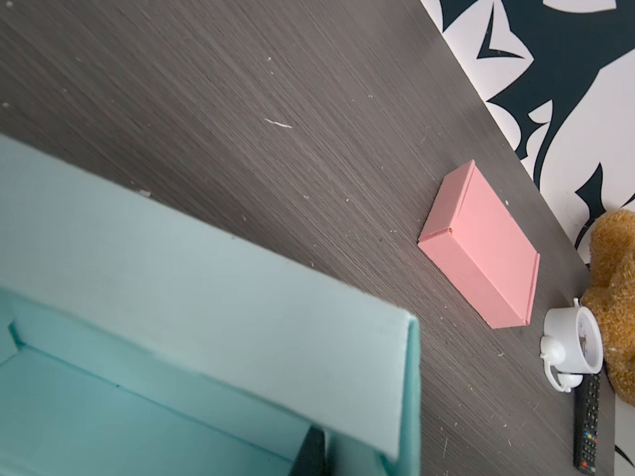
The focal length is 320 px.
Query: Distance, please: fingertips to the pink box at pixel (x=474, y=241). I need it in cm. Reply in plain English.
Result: roughly 25.4 cm
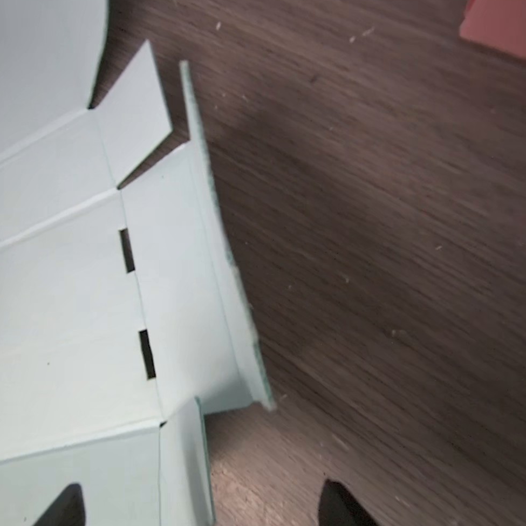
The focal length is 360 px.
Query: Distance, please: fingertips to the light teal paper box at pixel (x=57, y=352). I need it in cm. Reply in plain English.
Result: roughly 11.4 cm
